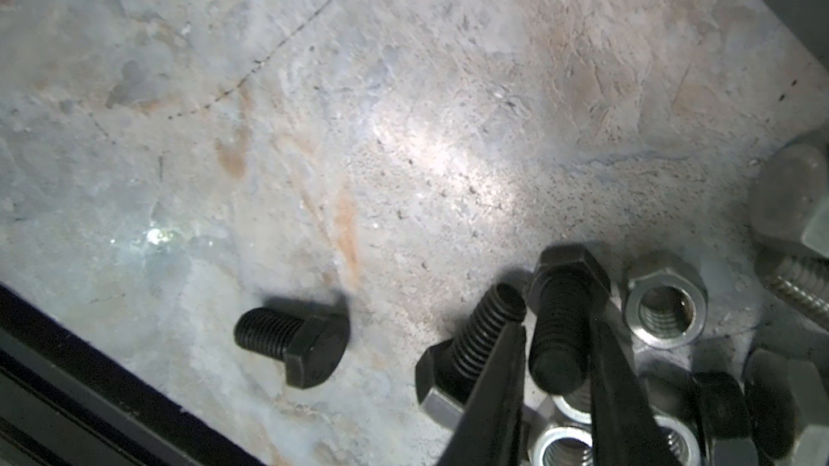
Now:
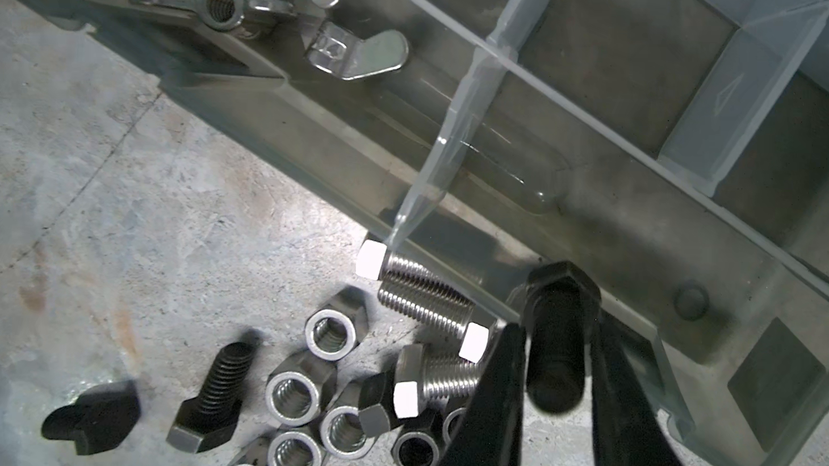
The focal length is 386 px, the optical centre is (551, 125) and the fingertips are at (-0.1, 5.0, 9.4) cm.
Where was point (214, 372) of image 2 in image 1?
[483, 322]
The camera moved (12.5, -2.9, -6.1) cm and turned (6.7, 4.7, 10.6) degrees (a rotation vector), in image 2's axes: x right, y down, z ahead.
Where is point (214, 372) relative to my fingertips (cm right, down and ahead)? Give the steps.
In image 1: (483, 322)
Lens distortion: small
With the camera's turn undone = (483, 322) rotated by (-6.7, -4.7, -10.6) degrees = (489, 400)
Disparity in x = 489 - 214 = 275 px
Pixels from centre = 489 - 551 = -62 px
Depth = (focal length · move right - pixels from centre · move ahead) / disparity = (386 · 12.5 - (-62) · (-6.1)) / 275 = (4825 - 378.2) / 275 = 4446.8 / 275 = 16.2 cm
Right of the camera ≈ -14.3 cm
Down from the camera ≈ 9.8 cm
Offset = (right, down, depth) - fingertips = (-14.3, 9.8, 16.2) - (-0.1, 5.0, 9.4) = (-14.2, 4.8, 6.8) cm
Between the fingers? no
